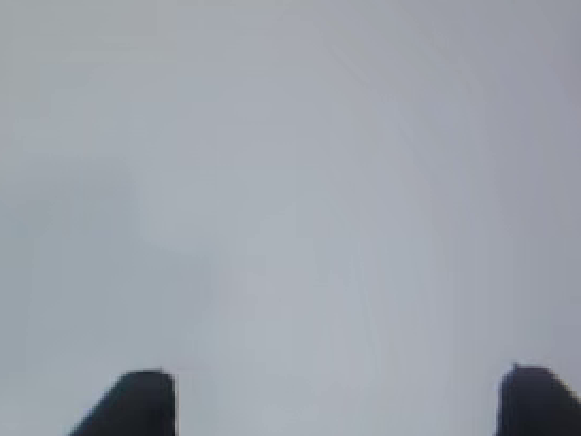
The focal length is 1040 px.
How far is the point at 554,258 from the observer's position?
33.6 centimetres

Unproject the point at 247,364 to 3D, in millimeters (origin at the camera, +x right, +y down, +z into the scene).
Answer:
(-14, 50, 357)

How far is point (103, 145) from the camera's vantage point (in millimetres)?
376

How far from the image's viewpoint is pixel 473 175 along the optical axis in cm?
34.4

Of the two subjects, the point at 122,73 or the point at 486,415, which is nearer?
the point at 486,415

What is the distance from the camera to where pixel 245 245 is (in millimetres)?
361

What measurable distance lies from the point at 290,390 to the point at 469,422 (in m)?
0.06

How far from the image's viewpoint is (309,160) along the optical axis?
0.36 metres

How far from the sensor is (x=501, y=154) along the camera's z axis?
1.124 ft

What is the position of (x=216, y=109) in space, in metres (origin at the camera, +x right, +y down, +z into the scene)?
(-0.026, -0.038, 0.367)

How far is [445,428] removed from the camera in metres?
0.34

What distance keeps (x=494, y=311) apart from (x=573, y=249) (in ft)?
0.10

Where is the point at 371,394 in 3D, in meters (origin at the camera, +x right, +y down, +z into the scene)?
(0.027, 0.058, 0.347)

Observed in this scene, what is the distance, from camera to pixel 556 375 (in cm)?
33.4

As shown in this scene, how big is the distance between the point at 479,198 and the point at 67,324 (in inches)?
5.94

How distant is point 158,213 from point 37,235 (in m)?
0.05

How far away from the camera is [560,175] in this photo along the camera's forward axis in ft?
1.11

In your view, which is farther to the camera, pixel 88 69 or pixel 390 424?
pixel 88 69

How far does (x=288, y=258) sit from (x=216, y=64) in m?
0.07

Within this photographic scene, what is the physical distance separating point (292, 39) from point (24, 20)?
0.10m
